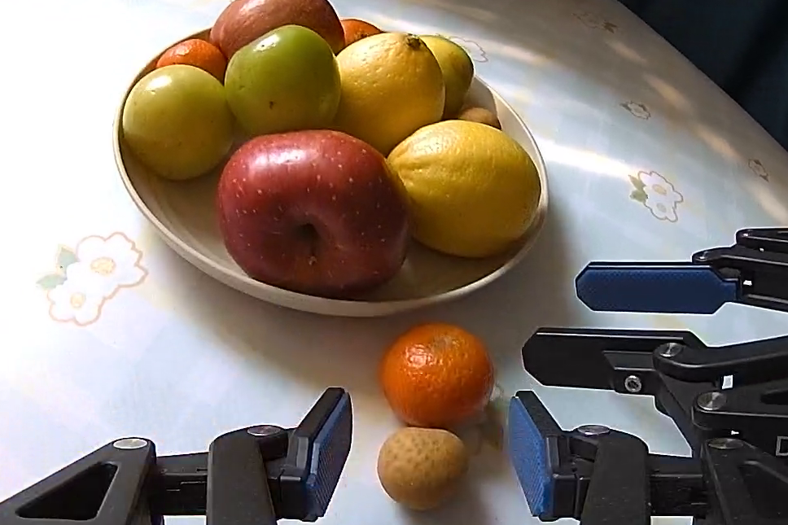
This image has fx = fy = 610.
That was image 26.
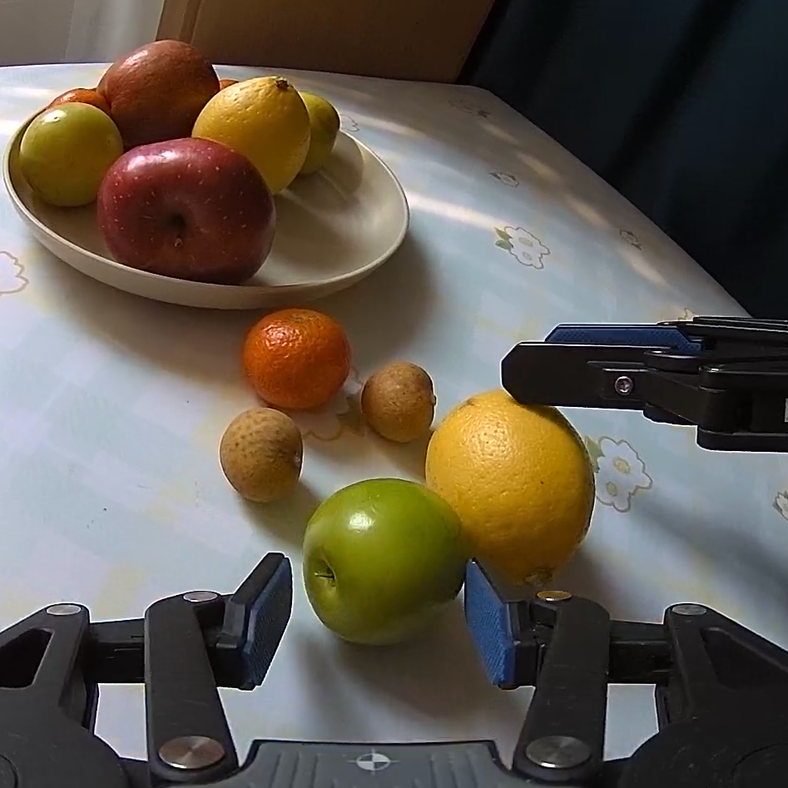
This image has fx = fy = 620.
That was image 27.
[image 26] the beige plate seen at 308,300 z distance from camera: 7.8 inches
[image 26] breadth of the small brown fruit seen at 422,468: 1.0 inches
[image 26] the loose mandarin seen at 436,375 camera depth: 7.5 inches
